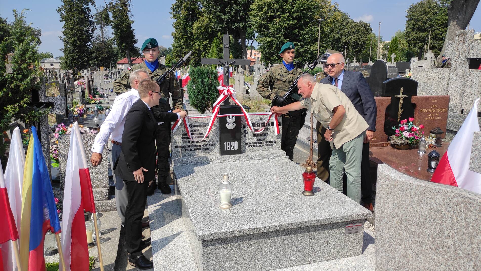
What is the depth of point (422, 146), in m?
6.340
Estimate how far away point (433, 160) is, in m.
5.359
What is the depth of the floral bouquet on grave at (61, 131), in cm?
577.3
